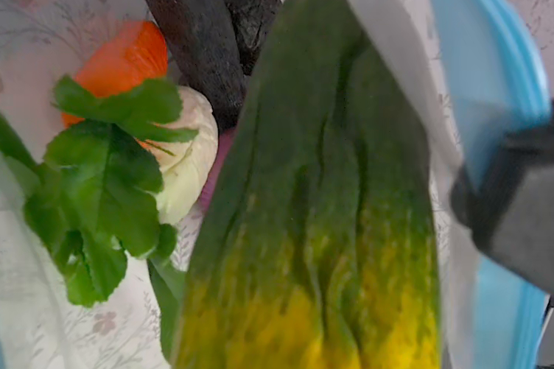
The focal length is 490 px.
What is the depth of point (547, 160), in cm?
6.4
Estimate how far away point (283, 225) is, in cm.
7.7
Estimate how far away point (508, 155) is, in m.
0.066
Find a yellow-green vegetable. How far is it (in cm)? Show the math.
Position in the image: (302, 247)
Edge pixels: (180, 323), (440, 323)
Apparent size = 440 − 180 = 260 px
Real size ≈ 4.0 cm
Depth = focal length × real size / apparent size = 490 × 4.0 / 260 = 7.5 cm
